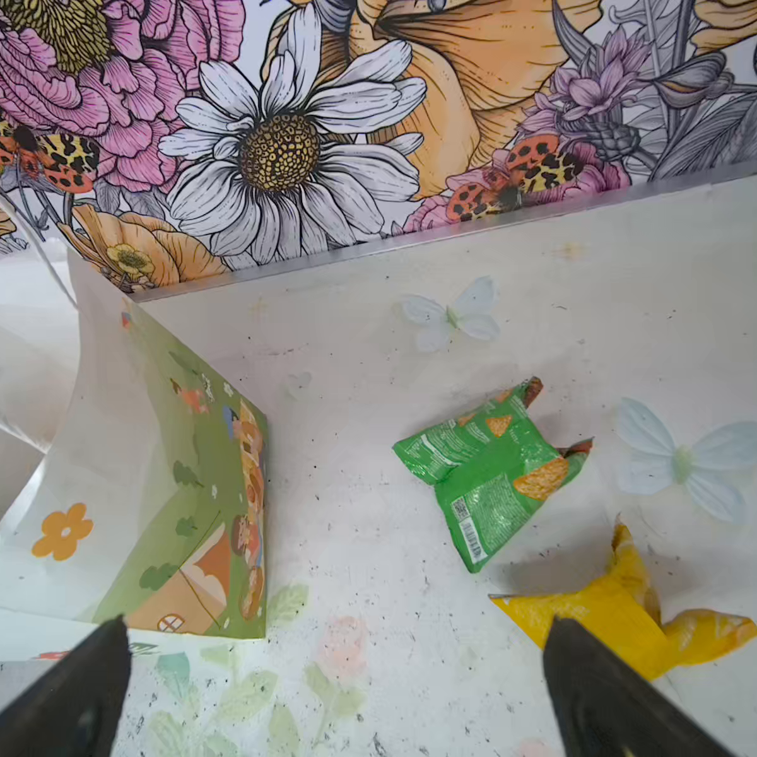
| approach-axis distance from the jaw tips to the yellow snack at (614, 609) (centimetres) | 11 |
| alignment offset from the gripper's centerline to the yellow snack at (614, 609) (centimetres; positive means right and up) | 16, -13 |
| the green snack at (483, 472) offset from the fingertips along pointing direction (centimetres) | 22 |
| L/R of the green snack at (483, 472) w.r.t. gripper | right |
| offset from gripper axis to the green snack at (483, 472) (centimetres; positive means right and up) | 12, -11 |
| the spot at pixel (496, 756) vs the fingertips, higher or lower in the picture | lower |
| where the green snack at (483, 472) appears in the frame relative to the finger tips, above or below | above |
